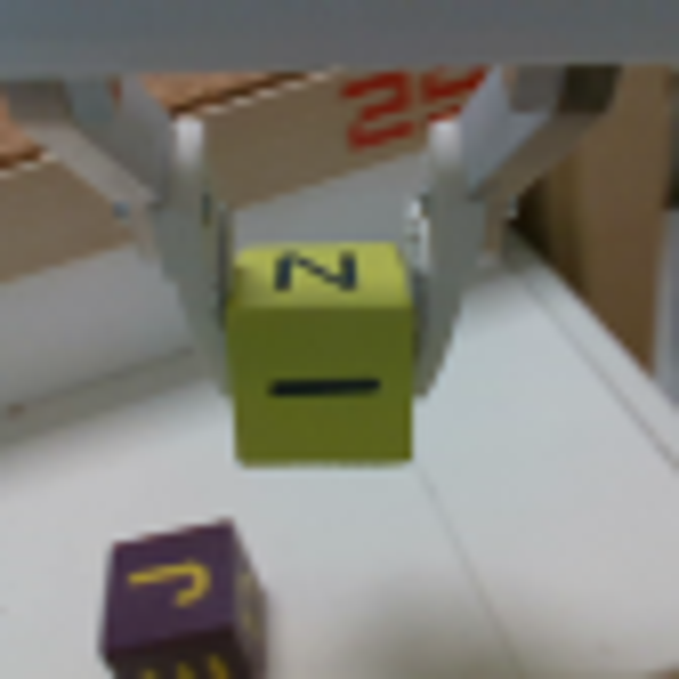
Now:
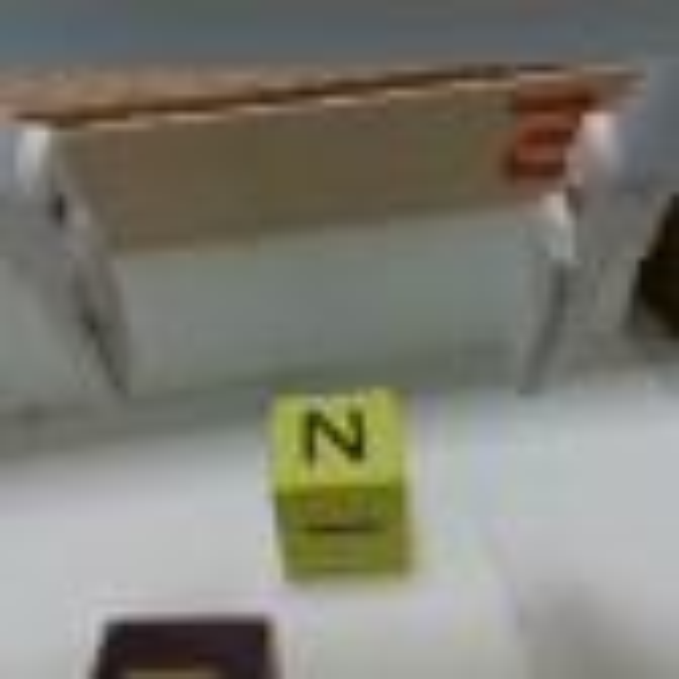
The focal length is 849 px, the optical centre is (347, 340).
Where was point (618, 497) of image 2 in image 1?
[492, 380]
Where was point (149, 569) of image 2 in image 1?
[138, 513]
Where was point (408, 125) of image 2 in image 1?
[265, 123]
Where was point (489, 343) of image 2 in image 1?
hidden
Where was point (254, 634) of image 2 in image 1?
[221, 533]
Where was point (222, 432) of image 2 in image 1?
[175, 396]
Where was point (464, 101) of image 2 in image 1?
[305, 95]
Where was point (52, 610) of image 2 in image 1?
[69, 558]
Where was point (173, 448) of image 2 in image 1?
[138, 417]
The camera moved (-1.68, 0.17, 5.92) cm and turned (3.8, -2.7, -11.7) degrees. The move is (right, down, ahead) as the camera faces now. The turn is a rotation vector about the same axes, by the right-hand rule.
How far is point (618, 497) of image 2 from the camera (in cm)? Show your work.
Same point in image 1: (492, 380)
Lens distortion: small
Corrected for the turn = (492, 380) rotated by (-3.8, 2.7, 11.7) degrees = (517, 470)
Parallax in x = 517 - 618 = -101 px
Pixels from centre = 517 - 347 = 170 px
Depth = (focal length × move right - pixels from centre × move ahead) / parallax = (849 × (-1.68) - 170 × 5.92) / (-101) = (-1426.32 - 1006.4) / (-101) = -2432.72 / (-101) = 24.1 cm
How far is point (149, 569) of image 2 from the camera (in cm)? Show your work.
Same point in image 1: (138, 513)
Lens distortion: small
Corrected for the turn = (138, 513) rotated by (-3.8, 2.7, 11.7) degrees = (141, 527)
Parallax in y = 527 - 569 = -42 px
Pixels from centre = 527 - 340 = 187 px
Depth = (focal length × move down - pixels from centre × move ahead) / parallax = (849 × 0.17 - 187 × 5.92) / (-42) = (144.33 - 1107.04) / (-42) = -962.71 / (-42) = 22.9 cm
